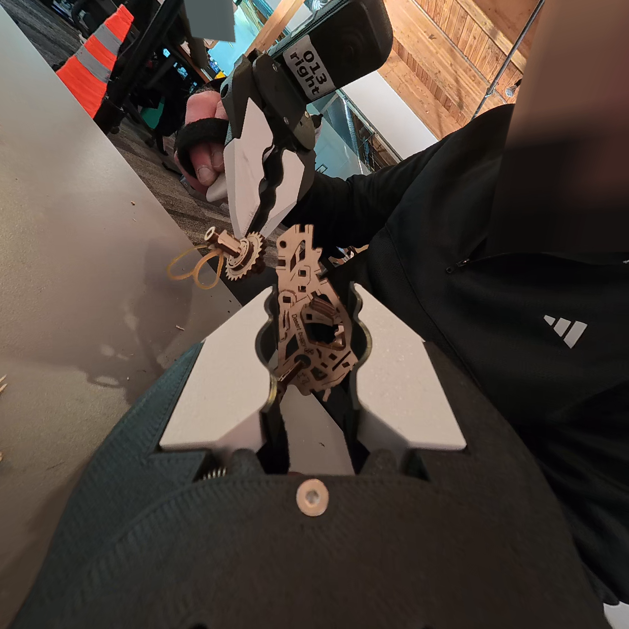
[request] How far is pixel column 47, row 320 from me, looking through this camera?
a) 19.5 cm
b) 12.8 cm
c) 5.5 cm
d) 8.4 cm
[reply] b
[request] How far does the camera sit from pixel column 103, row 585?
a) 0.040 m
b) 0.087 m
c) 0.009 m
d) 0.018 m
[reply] a
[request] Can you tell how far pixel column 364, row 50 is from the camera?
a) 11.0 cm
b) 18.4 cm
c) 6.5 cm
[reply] b
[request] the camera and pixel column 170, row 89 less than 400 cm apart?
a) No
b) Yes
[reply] b
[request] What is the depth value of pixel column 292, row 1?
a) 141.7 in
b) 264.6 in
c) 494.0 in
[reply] a
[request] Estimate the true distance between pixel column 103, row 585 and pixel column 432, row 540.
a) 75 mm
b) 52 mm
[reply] b
